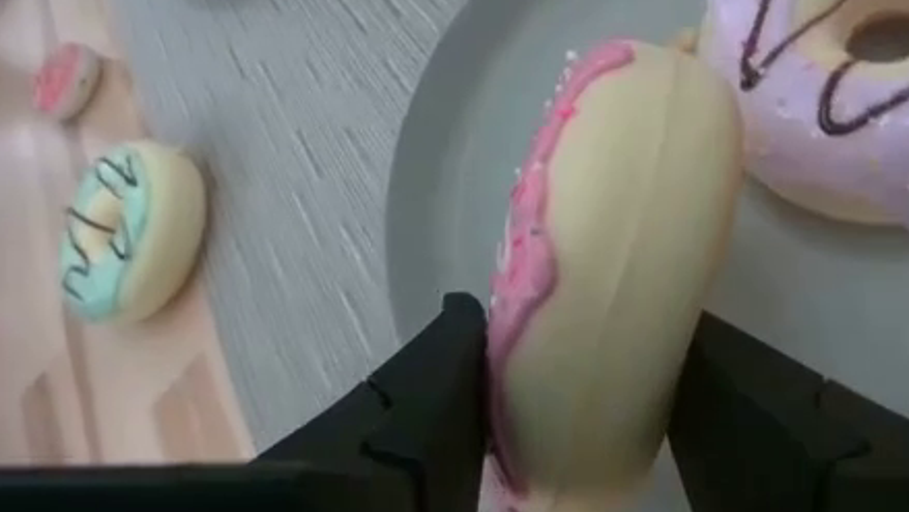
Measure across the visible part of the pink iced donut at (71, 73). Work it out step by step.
Actual size ~ 4.3 cm
Edges: (49, 113), (83, 46)
Size in pixels = sqrt((83 - 49)**2 + (113 - 46)**2) = 75 px
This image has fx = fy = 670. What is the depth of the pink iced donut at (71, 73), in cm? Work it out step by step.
Distance from the camera = focal length * actual size / size in pixels = 670 * 4.3 / 75 = 38.4 cm
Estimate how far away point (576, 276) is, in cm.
8.1
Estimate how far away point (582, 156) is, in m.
0.08
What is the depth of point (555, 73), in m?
0.22
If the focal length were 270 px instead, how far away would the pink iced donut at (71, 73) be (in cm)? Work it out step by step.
Distance from the camera = focal length * actual size / size in pixels = 270 * 4.3 / 75 = 15.5 cm
